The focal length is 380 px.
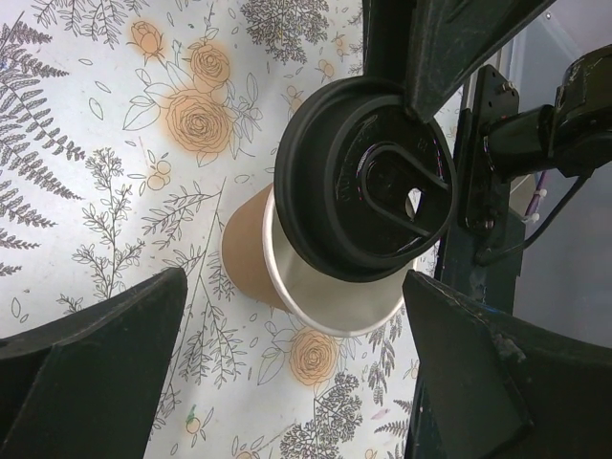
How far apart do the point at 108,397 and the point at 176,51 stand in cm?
21.0

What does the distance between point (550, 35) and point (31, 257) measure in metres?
0.664

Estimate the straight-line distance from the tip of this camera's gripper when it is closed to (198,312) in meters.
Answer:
0.096

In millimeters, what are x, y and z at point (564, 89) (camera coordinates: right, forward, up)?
(229, 318, 123)

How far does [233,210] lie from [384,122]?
4.85 inches

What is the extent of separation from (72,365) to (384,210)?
0.119m

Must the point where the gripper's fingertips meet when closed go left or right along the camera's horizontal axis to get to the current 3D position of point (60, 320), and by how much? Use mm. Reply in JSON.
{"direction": "left", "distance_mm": 57}

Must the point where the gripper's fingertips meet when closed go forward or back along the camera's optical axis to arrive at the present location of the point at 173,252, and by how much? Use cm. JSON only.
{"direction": "forward", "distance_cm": 6.7}

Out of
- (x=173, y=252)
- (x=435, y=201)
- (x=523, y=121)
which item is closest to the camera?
(x=435, y=201)

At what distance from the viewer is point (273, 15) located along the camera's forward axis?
27.3 centimetres

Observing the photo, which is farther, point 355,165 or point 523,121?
point 523,121

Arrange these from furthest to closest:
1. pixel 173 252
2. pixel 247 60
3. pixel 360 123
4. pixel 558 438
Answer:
pixel 247 60 → pixel 173 252 → pixel 360 123 → pixel 558 438

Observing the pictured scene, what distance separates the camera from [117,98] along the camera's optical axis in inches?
8.24

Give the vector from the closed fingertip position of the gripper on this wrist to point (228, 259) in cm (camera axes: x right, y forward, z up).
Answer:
(-4.0, 7.2, 0.2)

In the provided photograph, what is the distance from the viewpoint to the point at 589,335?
1.632 ft

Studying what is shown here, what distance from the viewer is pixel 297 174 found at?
14.1cm

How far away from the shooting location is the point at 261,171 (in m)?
0.254

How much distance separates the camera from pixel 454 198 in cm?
16.7

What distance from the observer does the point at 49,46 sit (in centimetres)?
19.4

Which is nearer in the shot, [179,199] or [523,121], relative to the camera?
[179,199]

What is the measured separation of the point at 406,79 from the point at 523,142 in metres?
0.272

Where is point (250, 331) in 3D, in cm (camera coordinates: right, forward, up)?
(-3.1, 23.7, -6.2)

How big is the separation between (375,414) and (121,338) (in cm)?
24.1

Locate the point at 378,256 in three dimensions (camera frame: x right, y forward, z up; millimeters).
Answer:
(32, 152, -10)

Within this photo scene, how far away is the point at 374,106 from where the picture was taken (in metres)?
0.141

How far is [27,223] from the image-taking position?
0.594 feet

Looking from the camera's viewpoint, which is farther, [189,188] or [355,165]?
[189,188]
